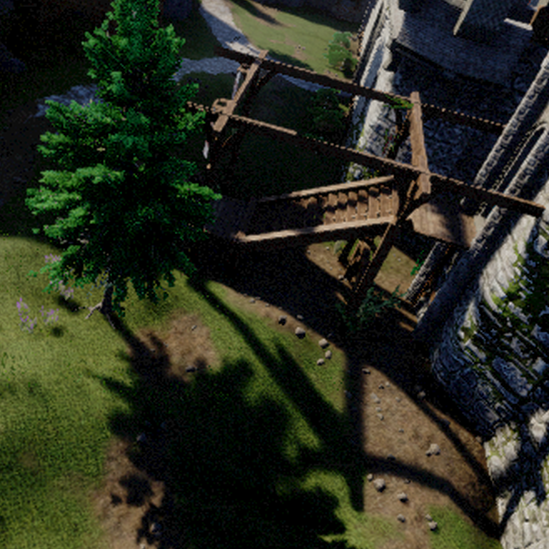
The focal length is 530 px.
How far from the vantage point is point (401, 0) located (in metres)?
23.5

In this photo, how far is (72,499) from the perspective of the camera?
13.6 metres

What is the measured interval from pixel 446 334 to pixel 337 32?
39.9 meters

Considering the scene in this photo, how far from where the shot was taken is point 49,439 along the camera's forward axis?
46.3 feet

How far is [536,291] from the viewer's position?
16.9 metres

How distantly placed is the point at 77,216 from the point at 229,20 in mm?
44591

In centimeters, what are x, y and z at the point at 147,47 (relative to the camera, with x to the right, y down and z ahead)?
(-305, -532, 1224)

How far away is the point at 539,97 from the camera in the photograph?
1882 centimetres

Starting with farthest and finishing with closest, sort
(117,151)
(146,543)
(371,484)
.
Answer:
(371,484)
(146,543)
(117,151)

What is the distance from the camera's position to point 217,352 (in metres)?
17.9

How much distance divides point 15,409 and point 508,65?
868 inches

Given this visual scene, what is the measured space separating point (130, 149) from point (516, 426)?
1460cm

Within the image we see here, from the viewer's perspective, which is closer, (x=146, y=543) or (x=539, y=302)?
(x=146, y=543)

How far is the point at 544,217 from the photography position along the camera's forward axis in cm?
1647

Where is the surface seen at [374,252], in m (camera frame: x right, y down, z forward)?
(3.37, -0.78, 19.94)

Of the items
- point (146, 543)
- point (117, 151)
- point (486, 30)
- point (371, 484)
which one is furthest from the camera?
point (486, 30)

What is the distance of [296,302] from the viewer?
21.5 m

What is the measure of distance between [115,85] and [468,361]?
565 inches

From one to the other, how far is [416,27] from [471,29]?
2.82 meters

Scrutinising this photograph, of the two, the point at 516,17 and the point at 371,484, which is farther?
the point at 516,17

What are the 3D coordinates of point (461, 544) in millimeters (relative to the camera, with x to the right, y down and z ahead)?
(4956, 7449, 15639)

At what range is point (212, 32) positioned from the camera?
47127 mm
